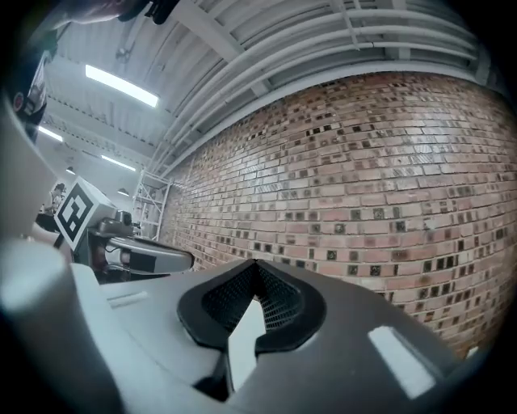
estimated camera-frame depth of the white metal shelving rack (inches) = 77.6
